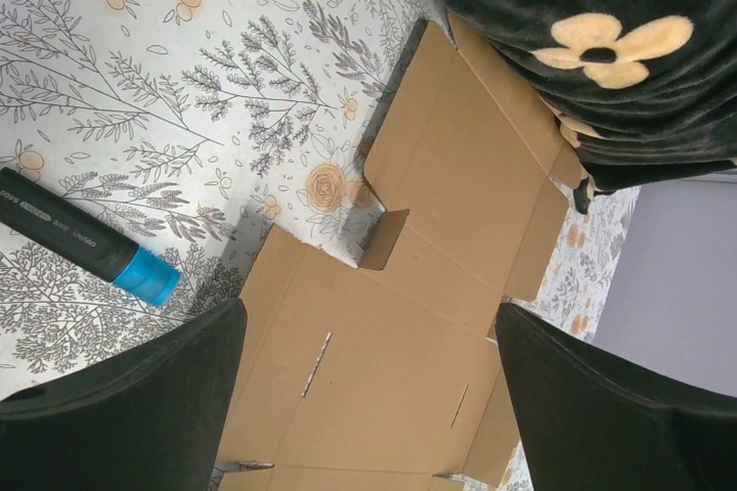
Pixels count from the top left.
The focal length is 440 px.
With x growing to the right, is centre_x minus the blue-capped marker @ 25,207's x less than zero? no
Is the blue-capped marker @ 25,207 closer to the image's left edge than to its right edge? yes
